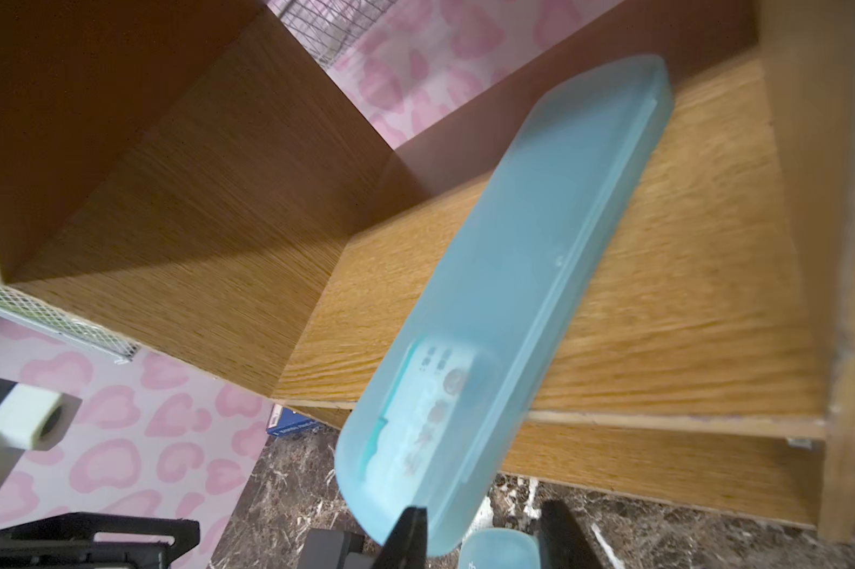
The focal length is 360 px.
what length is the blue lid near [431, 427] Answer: 8.4 inches
